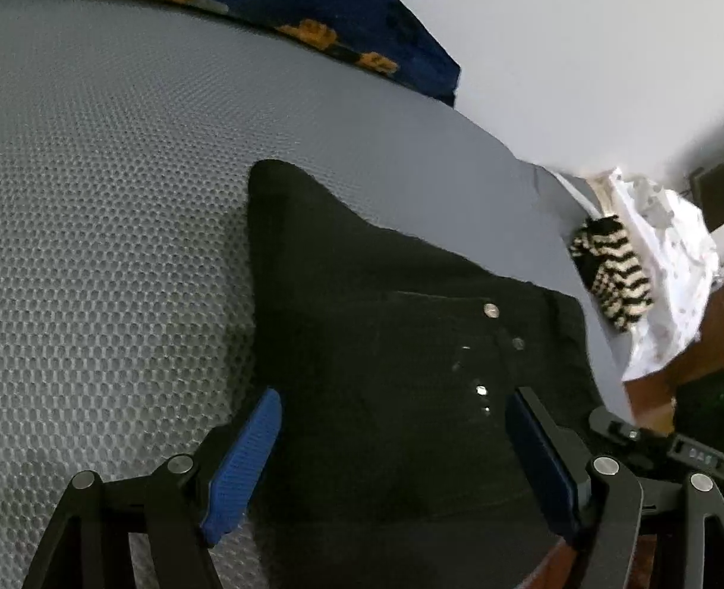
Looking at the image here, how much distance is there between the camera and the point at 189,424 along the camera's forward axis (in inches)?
5.63

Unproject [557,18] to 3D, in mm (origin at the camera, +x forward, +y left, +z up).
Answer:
(445, -333, 491)

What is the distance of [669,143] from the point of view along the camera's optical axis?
0.783m

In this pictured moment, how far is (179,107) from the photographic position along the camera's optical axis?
223 millimetres

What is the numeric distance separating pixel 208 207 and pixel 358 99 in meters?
0.258

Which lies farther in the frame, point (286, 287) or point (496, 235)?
point (496, 235)

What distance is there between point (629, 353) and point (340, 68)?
2.827ft

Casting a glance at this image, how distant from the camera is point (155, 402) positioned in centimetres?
13.7

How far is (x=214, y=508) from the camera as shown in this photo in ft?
0.211

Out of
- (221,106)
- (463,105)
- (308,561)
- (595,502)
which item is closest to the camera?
(595,502)

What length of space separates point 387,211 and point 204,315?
0.183m

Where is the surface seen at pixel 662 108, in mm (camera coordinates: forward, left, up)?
(650, -795, 507)

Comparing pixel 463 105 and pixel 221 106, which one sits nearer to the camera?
pixel 221 106

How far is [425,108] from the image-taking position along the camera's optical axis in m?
0.482

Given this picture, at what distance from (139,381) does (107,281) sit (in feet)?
0.168

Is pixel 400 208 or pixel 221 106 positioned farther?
pixel 400 208

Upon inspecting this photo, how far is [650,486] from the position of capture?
62mm

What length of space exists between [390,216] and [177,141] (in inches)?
6.95

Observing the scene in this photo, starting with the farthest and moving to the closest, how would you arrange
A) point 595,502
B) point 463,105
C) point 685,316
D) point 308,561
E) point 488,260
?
point 685,316
point 463,105
point 488,260
point 308,561
point 595,502

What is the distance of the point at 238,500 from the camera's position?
0.076 m

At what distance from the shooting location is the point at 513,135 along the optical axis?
0.706 m

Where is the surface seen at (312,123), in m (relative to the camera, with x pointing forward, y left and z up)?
(0.305, 0.046, 0.152)

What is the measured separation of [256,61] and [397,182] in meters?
0.192
